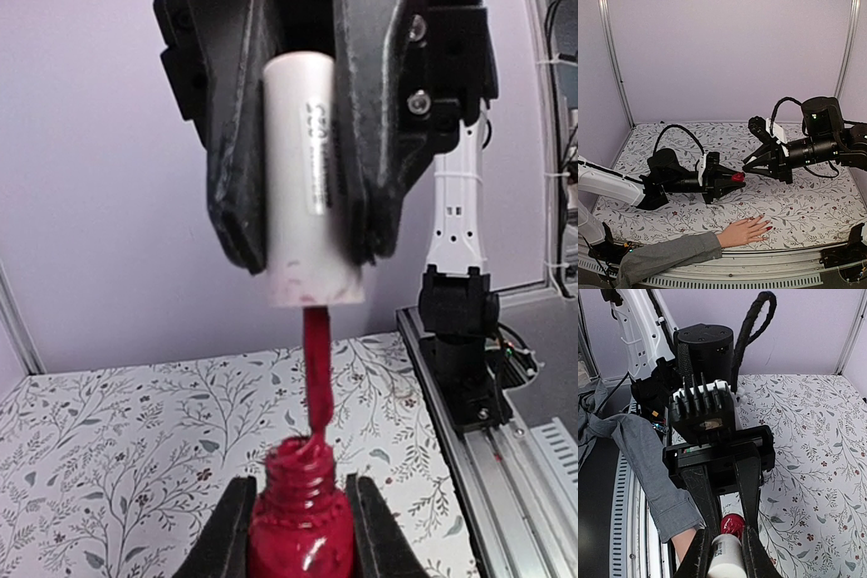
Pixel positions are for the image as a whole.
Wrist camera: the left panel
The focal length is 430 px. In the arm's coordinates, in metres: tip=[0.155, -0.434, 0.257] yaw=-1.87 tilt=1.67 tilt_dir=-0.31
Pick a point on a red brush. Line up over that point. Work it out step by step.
Red brush: pixel (316, 361)
Going straight down, the gripper lands at: (300, 495)
Gap right in the image ≈ 0.011 m
Gap up in the image ≈ -0.010 m (measured parallel to the ground, though from here the point appears above the landing spot)
Image right, in the arm's axes = (cos(yaw), sin(yaw)) = (cos(-1.87), sin(-1.87)) = (-0.295, -0.956)
Image up, in the arm's axes = (-sin(yaw), cos(yaw)) = (0.956, -0.295)
Move = gap right × image right + gap up × image up = 0.011 × (-0.295, -0.956) + (-0.010) × (0.956, -0.295) = (-0.013, -0.008) m
Goal = tip + move = (0.155, -0.434) + (-0.013, -0.008) = (0.142, -0.442) m
Length of the move = √((-0.013)² + (-0.008)²) = 0.015 m
Lined up before moving (within 0.02 m)? 0.015 < 0.02, so yes
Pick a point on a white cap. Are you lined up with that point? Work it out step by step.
White cap: pixel (309, 171)
Going straight down, the gripper lands at: (300, 495)
Gap right in the image ≈ 0.015 m
Gap up in the image ≈ -0.004 m
Image right, in the arm's axes = (cos(yaw), sin(yaw)) = (cos(-1.87), sin(-1.87)) = (-0.295, -0.956)
Image up, in the arm's axes = (-sin(yaw), cos(yaw)) = (0.956, -0.295)
Move = gap right × image right + gap up × image up = 0.015 × (-0.295, -0.956) + (-0.004) × (0.956, -0.295) = (-0.008, -0.013) m
Goal = tip + move = (0.155, -0.434) + (-0.008, -0.013) = (0.147, -0.447) m
Length of the move = √((-0.008)² + (-0.013)²) = 0.015 m
Lined up (within 0.02 m)? 0.015 < 0.02, so yes
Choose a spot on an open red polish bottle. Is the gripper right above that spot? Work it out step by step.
Open red polish bottle: pixel (300, 535)
Going straight down, the gripper lands at: (300, 495)
Gap right in the image ≈ 0.004 m
Gap up in the image ≈ -0.026 m
Image right, in the arm's axes = (cos(yaw), sin(yaw)) = (cos(-1.87), sin(-1.87)) = (-0.295, -0.956)
Image up, in the arm's axes = (-sin(yaw), cos(yaw)) = (0.956, -0.295)
Move = gap right × image right + gap up × image up = 0.004 × (-0.295, -0.956) + (-0.026) × (0.956, -0.295) = (-0.026, 0.004) m
Goal = tip + move = (0.155, -0.434) + (-0.026, 0.004) = (0.129, -0.430) m
Length of the move = √((-0.026)² + 0.004²) = 0.026 m
Lined up (within 0.02 m)? 0.026 ≥ 0.02, so no
